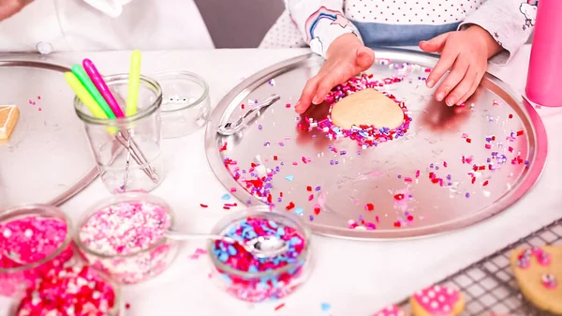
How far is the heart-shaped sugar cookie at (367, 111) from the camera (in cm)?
88.5
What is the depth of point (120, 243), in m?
0.623
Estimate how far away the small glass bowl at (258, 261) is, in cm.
59.6
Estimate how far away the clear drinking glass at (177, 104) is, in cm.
90.5
